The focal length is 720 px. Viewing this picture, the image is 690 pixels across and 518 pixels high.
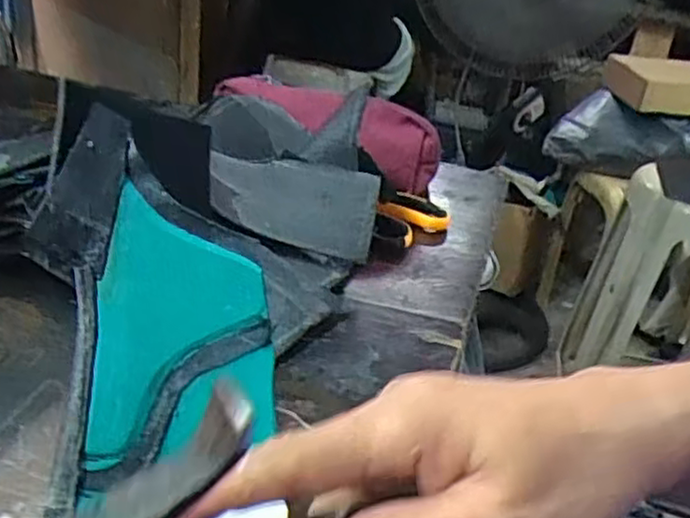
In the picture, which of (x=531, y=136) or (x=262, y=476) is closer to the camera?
(x=262, y=476)

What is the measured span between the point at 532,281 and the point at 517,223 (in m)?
0.182

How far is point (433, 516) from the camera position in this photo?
20.6 cm

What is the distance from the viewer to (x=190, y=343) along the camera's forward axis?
0.298m

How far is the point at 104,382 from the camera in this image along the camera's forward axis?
29.0 cm

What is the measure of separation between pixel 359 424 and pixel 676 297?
1658mm

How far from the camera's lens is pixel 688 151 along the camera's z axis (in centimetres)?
146.0

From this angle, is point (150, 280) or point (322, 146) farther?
point (322, 146)

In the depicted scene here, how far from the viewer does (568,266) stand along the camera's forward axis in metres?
1.900

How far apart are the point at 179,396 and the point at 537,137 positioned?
4.820 ft

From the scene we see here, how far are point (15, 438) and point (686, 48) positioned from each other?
66.65 inches

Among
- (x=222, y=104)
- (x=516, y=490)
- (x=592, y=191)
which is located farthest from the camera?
(x=592, y=191)

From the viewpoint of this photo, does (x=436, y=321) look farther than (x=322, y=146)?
No

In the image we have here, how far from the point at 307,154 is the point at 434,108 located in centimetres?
157.4

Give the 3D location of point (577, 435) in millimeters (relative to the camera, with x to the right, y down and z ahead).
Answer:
(69, 52, 214)

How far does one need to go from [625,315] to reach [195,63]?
109.1 centimetres

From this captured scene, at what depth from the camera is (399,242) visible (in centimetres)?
57.6

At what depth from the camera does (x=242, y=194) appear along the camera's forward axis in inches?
20.79

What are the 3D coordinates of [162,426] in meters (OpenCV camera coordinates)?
(-0.074, 0.068, 0.293)

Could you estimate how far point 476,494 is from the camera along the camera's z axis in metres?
0.207

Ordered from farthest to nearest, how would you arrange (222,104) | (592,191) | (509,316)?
(509,316), (592,191), (222,104)

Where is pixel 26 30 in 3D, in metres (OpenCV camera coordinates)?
(-1.003, -0.720, 2.267)

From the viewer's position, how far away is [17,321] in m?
0.442
